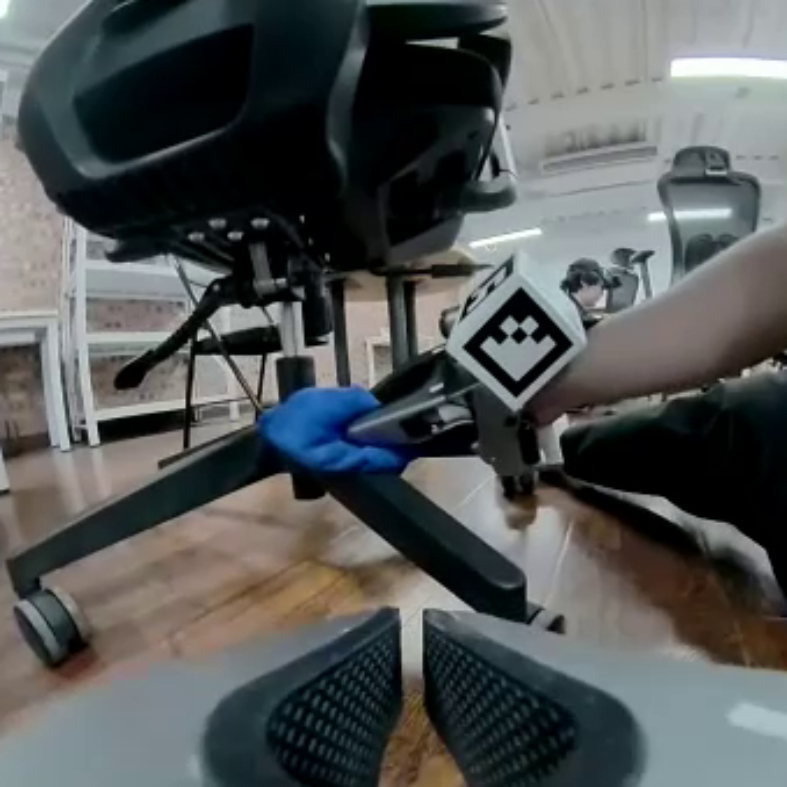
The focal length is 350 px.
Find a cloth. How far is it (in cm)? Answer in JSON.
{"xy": [307, 423], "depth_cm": 28.6}
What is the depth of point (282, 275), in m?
0.328
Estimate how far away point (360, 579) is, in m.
0.352
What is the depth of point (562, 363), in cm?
20.7
